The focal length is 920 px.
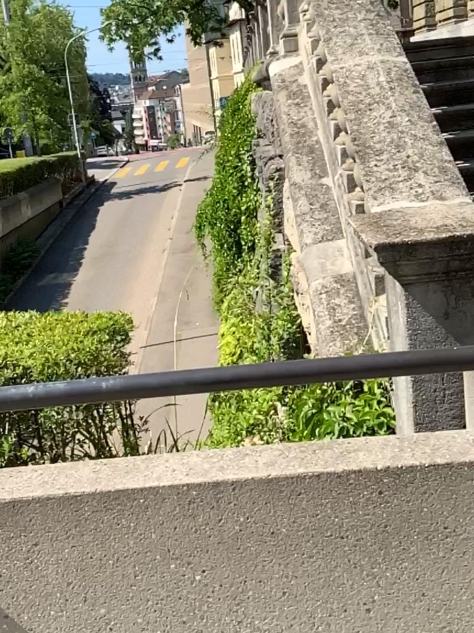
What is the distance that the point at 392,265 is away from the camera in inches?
107

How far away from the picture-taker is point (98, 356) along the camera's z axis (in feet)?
9.93

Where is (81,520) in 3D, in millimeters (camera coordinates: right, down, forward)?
(-332, 434, 1997)

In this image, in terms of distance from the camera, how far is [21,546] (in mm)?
2011

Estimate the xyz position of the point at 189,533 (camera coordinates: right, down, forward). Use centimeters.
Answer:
(-10, 46, 200)

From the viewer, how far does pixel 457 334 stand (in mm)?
2822

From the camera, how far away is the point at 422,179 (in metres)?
3.22

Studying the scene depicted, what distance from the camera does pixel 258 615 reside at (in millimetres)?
2045

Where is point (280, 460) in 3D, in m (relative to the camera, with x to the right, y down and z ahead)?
(0.09, 0.31, 2.00)

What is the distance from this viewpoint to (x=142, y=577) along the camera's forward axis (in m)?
2.02

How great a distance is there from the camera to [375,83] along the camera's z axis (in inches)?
147

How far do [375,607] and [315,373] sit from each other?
74 centimetres

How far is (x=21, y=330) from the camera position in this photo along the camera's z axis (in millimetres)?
3023
